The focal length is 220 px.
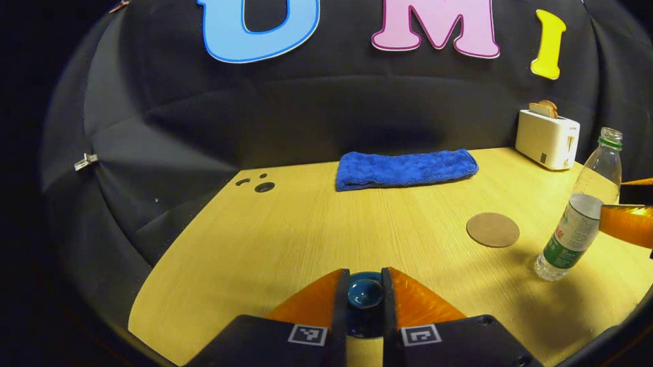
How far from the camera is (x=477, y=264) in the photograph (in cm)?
23.3

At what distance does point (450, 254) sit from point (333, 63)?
498 mm

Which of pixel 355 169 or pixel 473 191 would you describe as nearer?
pixel 473 191

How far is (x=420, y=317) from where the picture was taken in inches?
2.97

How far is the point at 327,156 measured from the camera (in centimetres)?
62.2

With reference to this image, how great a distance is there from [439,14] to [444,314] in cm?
62.4

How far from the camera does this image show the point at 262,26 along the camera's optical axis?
35.6cm

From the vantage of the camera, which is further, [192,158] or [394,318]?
[192,158]

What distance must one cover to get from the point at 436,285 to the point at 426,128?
0.479 meters

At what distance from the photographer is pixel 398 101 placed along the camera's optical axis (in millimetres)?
494

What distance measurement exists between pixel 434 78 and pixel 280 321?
0.597 m

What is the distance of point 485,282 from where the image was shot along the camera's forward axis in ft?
0.655

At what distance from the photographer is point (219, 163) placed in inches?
25.15

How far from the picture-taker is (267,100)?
49.8 cm

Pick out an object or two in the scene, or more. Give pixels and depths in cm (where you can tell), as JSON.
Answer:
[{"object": "teacup lid", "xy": [364, 292], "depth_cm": 11.5}, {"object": "folded blue towel", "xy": [405, 169], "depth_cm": 51.9}, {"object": "white toaster", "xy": [547, 137]}, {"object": "bottle", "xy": [579, 214]}, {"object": "round brown coaster", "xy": [493, 229], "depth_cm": 28.2}, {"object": "wooden table", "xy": [306, 229], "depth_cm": 38.5}]

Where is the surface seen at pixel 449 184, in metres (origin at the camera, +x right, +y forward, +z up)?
(0.285, 0.448, -0.005)

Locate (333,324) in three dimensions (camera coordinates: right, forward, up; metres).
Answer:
(0.000, 0.077, -0.071)

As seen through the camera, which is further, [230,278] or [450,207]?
[450,207]
